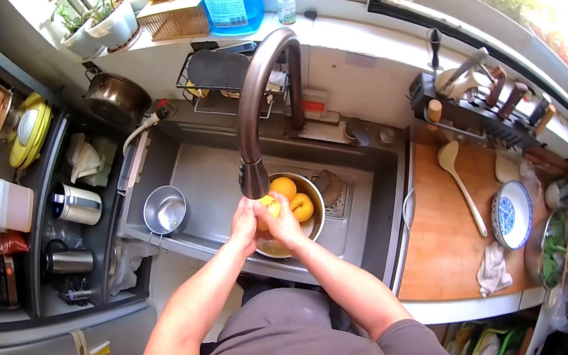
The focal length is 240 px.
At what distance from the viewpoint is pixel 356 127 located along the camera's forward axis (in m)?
0.569

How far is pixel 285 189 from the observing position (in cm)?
66.0

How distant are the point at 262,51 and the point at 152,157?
0.615 meters

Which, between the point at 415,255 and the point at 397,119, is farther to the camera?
the point at 397,119

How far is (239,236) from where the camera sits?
0.445 m

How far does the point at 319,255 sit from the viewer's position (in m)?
0.402

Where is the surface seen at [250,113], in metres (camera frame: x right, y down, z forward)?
(-0.037, -0.072, 0.260)

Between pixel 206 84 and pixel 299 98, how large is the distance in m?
0.197

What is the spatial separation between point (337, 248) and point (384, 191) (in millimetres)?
248

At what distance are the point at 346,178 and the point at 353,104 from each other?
0.994 ft

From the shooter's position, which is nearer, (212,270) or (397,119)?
(212,270)

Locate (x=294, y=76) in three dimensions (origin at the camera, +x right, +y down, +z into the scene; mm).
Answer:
(19, -188, 418)

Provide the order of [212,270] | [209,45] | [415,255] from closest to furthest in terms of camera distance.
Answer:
[212,270], [209,45], [415,255]

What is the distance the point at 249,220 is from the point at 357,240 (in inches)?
16.95

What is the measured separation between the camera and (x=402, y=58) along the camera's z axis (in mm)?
379

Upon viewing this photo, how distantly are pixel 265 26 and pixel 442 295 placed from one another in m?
0.772

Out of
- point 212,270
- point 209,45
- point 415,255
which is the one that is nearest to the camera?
point 212,270

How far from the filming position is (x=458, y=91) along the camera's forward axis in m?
0.317

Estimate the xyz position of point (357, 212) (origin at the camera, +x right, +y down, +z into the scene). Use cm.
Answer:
(24.4, 11.7, 75.6)

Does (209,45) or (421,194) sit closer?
(209,45)

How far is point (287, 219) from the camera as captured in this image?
0.471 meters

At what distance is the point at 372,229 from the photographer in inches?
29.02

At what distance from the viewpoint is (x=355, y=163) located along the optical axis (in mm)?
802
